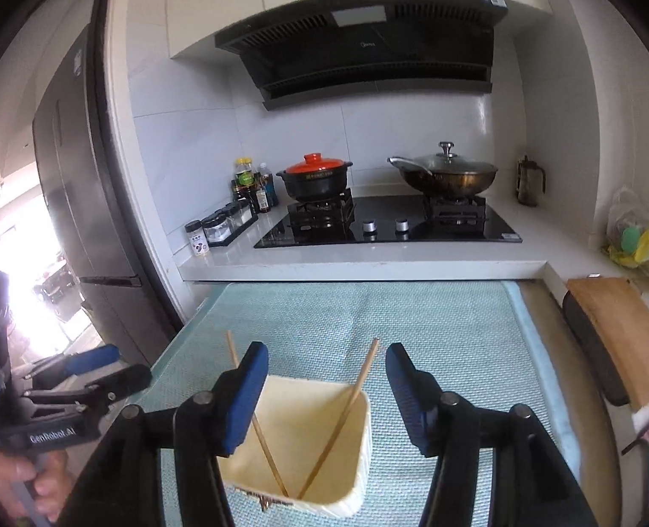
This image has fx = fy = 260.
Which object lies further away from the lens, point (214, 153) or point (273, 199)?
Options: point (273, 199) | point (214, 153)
point (273, 199)
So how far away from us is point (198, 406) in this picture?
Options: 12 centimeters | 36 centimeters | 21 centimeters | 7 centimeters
7 centimeters
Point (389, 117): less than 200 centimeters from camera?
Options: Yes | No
Yes
